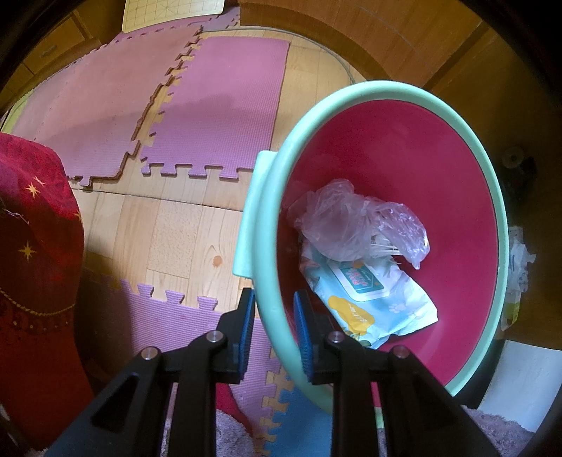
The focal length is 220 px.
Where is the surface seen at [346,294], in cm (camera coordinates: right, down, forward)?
(8.4, 6.2, 23.2)

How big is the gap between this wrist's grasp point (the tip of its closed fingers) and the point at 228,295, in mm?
229

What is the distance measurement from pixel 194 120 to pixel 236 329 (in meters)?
0.416

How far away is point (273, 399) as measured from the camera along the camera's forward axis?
326 mm

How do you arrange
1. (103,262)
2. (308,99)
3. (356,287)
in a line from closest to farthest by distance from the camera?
(356,287)
(103,262)
(308,99)

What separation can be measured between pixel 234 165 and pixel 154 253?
0.208 m

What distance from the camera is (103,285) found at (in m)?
0.323

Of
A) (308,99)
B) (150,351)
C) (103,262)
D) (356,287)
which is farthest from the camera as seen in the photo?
(308,99)

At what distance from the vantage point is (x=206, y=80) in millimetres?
372

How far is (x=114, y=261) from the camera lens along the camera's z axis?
0.330 meters

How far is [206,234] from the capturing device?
347mm

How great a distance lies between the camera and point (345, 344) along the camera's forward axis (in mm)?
72

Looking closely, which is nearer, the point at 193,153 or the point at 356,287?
the point at 356,287

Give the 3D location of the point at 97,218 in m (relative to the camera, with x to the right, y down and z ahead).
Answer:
(-0.365, -0.044, 0.335)

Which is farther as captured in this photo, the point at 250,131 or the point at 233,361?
the point at 250,131

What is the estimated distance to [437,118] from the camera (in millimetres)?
123

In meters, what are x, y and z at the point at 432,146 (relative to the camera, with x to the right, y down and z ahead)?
(0.153, -0.090, 0.152)

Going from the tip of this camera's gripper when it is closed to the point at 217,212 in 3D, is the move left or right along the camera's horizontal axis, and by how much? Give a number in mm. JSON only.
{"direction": "left", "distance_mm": 94}

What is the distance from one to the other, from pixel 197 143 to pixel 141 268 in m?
0.251

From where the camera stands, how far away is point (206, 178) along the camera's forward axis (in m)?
0.355

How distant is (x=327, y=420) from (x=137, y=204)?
1.913 ft

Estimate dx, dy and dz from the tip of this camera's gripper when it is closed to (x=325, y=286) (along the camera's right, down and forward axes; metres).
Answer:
(0.058, 0.017, 0.102)

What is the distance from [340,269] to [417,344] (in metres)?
0.140

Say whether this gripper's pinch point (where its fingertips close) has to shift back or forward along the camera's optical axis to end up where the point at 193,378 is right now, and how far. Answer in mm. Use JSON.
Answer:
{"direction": "back", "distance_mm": 74}

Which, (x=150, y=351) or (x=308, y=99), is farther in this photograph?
(x=308, y=99)

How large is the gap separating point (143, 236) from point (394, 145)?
1.313ft

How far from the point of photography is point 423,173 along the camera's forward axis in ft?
0.609
